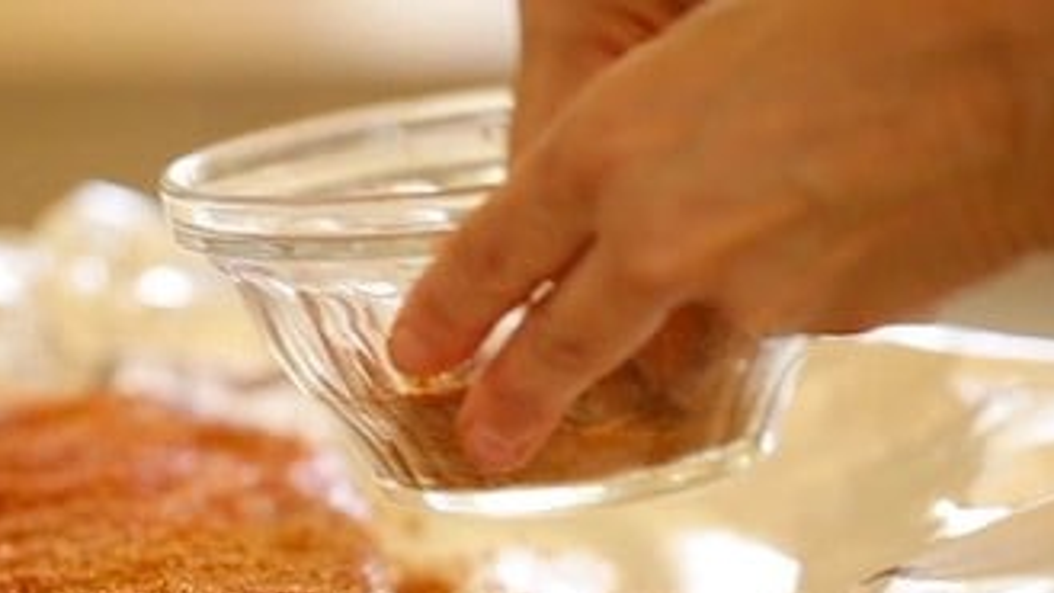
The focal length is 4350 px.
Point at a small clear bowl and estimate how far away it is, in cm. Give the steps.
Pixel: (360, 270)
Endpoints: (187, 155), (732, 469)
Apparent span = √((732 - 187)² + (469 - 155)²) = 629 px
True span ≈ 11.4 cm
Distance from the camera = focal length · true span / apparent span = 4350 · 11.4 / 629 = 78.8 cm
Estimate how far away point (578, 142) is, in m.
0.67
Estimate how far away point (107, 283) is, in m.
1.00
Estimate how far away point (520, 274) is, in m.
0.69
